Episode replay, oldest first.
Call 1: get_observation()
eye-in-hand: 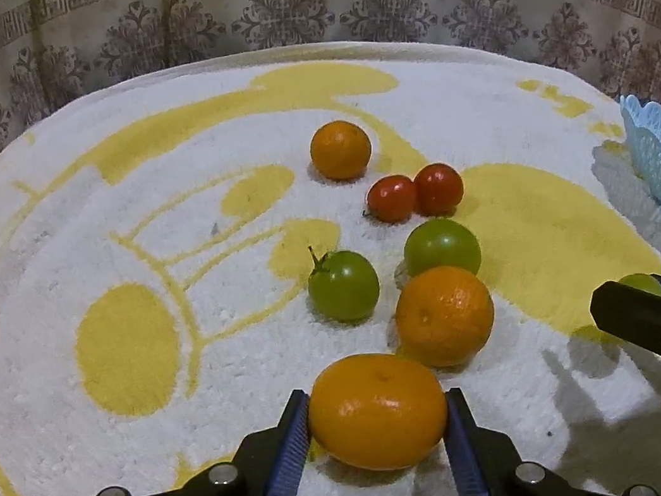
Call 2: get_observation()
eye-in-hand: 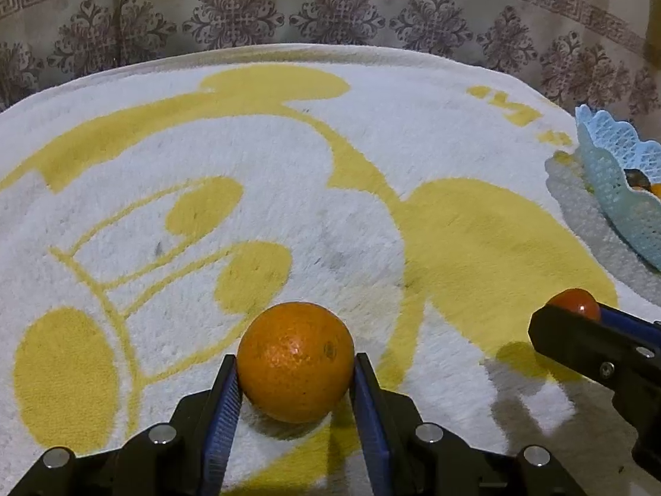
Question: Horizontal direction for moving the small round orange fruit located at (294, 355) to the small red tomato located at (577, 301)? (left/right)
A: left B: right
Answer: B

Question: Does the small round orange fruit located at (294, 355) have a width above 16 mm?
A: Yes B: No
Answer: A

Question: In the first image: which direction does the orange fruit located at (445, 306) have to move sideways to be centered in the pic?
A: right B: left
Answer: B

